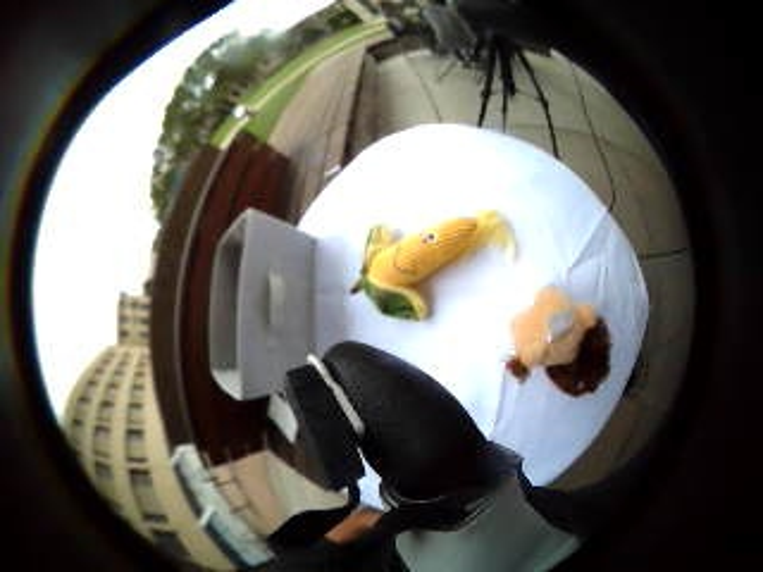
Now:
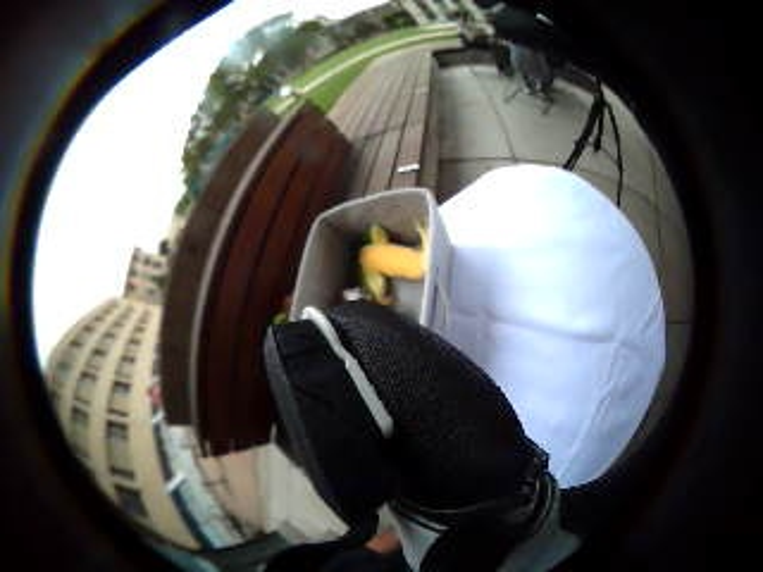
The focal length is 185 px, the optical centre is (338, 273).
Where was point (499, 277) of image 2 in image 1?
[350, 259]
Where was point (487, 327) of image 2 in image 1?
[344, 307]
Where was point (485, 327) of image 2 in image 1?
[342, 307]
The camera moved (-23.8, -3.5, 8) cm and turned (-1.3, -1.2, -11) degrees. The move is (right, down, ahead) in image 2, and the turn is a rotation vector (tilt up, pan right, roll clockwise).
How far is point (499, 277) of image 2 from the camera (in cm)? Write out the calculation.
Match in image 1: (350, 259)
Lens distortion: too large to triangulate
Depth by eye ≈ 25.0 cm
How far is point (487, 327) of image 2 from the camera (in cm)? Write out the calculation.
Match in image 1: (344, 307)
Lens distortion: too large to triangulate
Depth by eye ≈ 24.3 cm
